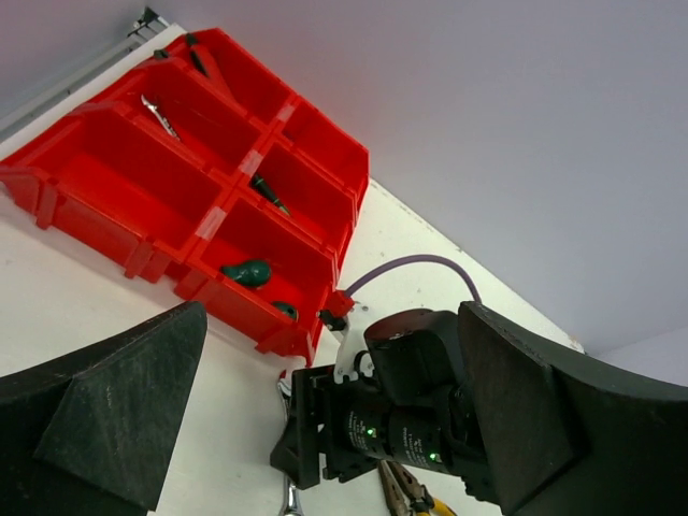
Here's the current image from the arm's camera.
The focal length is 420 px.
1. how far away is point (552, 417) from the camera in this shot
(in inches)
Roughly 3 in from the viewpoint.
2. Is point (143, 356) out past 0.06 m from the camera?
Yes.
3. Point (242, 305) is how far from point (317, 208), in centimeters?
I get 23 cm.
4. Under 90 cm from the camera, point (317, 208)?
Yes.
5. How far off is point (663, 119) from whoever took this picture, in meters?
That's 0.60 m.
